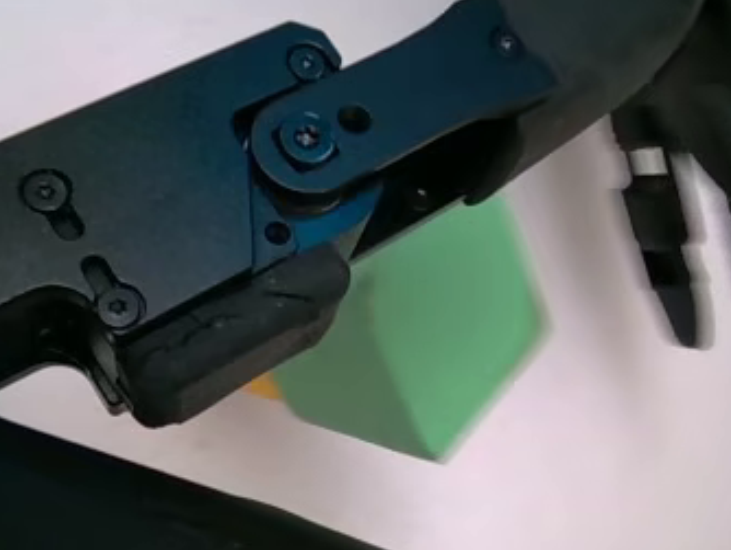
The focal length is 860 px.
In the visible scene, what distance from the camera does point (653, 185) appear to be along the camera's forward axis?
40.3 cm

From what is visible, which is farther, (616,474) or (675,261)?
(616,474)

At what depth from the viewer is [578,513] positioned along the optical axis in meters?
0.489

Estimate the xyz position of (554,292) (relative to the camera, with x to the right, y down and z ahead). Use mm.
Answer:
(100, 10, 455)

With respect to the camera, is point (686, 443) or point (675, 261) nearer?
point (675, 261)

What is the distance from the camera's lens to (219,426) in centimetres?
31.9

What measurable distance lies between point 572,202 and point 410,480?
173mm

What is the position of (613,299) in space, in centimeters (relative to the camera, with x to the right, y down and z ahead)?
(14.4, 1.4, 49.5)

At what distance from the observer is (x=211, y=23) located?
1.004 ft

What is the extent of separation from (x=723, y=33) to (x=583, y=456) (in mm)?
254

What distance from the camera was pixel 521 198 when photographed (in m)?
0.428

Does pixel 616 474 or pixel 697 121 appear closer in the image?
pixel 697 121

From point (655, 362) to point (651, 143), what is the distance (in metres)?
0.194

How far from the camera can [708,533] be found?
60.8 centimetres

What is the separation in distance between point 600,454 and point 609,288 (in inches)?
3.93

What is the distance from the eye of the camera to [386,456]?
1.243 feet

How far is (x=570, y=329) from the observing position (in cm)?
46.7

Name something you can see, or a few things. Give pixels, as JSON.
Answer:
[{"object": "green block", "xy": [441, 331]}]
